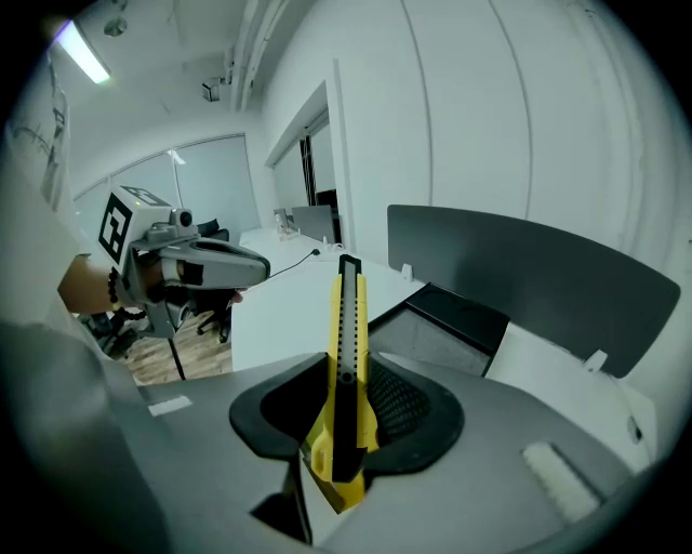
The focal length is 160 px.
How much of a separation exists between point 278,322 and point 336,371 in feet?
1.239

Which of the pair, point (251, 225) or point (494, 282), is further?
point (251, 225)

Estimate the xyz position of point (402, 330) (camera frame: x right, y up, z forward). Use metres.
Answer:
(0.105, -0.107, 0.290)

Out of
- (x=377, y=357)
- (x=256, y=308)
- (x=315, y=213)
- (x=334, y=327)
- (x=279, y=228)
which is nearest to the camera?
(x=377, y=357)

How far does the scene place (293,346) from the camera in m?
0.353

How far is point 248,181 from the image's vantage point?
2.251 m

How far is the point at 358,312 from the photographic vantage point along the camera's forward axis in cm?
12.8

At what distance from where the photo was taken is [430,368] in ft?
0.251

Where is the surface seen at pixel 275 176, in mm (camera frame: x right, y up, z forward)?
(-1217, 1638, 2392)

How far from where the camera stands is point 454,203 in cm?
44.4

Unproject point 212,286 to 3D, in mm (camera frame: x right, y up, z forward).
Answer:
(-122, -11, 124)

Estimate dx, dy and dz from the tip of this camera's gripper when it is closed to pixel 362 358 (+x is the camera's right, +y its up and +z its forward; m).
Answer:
(0.018, -0.009, 0.006)

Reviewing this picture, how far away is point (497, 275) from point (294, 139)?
2100 millimetres

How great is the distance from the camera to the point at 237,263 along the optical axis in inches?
5.05

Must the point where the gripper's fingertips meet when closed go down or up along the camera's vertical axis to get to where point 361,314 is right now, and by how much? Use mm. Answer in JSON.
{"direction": "up", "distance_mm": 21}

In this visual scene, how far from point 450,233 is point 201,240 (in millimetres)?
499

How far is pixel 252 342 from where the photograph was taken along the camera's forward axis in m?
0.368

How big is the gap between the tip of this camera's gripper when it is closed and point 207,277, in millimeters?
128

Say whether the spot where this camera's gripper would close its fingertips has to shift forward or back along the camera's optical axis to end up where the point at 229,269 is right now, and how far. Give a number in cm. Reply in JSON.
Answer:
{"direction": "forward", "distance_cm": 2.0}

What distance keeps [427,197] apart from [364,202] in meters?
0.344

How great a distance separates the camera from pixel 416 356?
0.238m

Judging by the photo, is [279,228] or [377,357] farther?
[279,228]

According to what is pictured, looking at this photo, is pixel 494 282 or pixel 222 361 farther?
pixel 222 361

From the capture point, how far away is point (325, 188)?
138.7 cm

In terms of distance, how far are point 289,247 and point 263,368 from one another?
114.1 centimetres

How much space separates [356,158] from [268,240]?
3.691 feet

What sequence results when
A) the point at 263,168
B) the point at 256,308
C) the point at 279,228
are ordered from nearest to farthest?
the point at 256,308, the point at 279,228, the point at 263,168
